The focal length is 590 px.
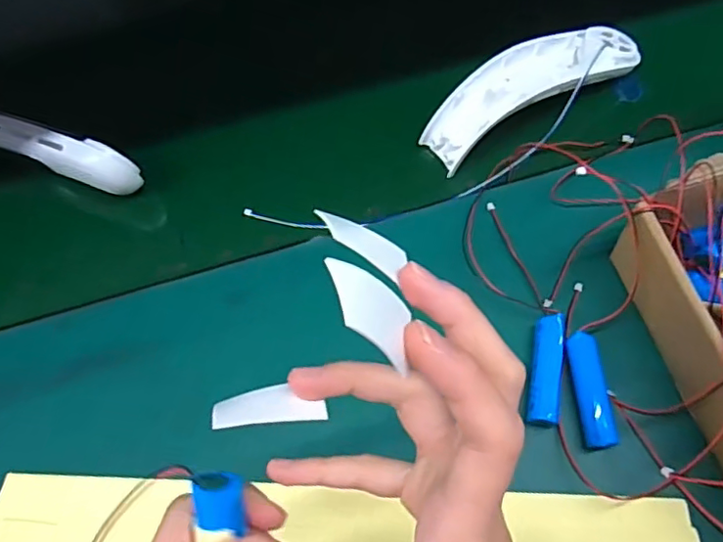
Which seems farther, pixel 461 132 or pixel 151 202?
pixel 151 202

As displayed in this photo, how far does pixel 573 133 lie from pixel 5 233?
18.38 inches

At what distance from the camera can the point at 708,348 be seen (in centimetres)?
29.7

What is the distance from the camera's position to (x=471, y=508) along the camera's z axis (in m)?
0.17

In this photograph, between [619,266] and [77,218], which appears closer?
[619,266]

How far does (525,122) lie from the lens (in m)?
0.45

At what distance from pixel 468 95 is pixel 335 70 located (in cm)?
80.5

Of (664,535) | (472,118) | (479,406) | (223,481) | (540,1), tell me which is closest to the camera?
(479,406)

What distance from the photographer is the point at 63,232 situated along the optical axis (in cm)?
48.1

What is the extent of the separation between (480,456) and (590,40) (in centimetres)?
41.6

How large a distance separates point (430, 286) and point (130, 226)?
368 millimetres

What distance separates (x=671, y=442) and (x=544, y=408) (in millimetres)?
83

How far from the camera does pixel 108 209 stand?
0.48m

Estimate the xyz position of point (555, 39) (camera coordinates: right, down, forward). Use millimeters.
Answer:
(160, -190, 474)

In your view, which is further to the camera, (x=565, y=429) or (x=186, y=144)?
(x=186, y=144)

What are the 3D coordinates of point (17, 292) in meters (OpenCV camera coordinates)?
(-0.265, 0.016, 0.474)

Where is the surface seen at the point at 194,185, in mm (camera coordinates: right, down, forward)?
(-141, -73, 509)

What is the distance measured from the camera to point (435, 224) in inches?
16.08

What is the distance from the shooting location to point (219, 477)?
0.743 ft

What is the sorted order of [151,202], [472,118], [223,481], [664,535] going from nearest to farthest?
[223,481], [664,535], [472,118], [151,202]

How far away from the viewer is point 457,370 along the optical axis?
15.7 cm

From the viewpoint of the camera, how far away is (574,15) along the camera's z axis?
1135 millimetres

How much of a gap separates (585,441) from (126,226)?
382 millimetres
